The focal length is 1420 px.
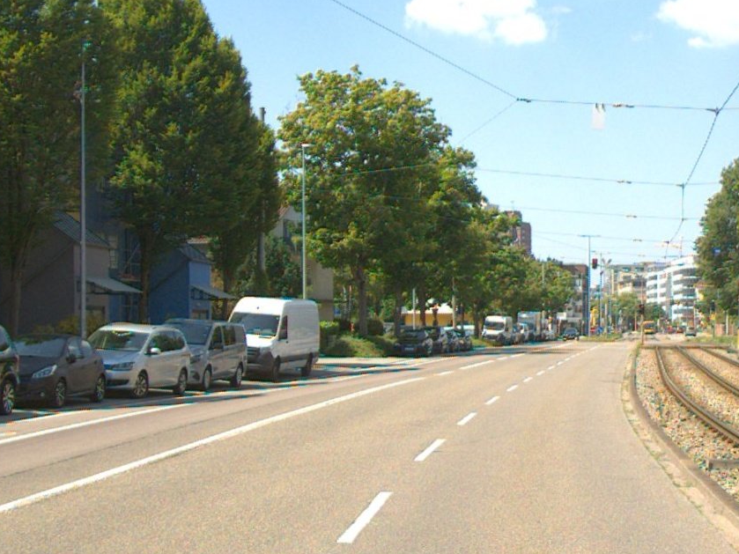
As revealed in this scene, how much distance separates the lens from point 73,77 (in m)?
43.6

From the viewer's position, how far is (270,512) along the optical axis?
38.2ft

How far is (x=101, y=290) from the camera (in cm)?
4807

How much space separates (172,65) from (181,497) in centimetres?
3927

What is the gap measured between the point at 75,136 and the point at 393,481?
3198 cm

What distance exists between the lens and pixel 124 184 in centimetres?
5018

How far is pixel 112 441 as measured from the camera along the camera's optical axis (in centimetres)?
1949

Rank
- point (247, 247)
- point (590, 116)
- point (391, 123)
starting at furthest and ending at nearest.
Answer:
point (391, 123) → point (247, 247) → point (590, 116)

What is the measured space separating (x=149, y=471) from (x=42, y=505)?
272cm

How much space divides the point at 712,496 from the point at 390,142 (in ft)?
218

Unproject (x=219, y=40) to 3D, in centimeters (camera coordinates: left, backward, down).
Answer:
(541, -5302, -821)

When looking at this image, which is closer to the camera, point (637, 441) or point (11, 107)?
point (637, 441)

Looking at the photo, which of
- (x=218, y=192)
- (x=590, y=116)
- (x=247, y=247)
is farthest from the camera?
(x=247, y=247)

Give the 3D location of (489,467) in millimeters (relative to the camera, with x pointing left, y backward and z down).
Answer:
(-1293, -15296, 1964)

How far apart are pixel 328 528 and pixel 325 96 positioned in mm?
68650

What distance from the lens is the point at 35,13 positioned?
134 ft

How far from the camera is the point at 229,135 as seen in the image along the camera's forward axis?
51243 millimetres

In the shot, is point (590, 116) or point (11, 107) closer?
point (590, 116)

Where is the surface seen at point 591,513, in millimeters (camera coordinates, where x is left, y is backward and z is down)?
(-1798, -11377, 1830)

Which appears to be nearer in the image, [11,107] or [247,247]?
[11,107]

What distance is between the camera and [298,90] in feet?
263

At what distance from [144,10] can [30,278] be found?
1043 centimetres

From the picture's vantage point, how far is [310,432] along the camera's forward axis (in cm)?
2000
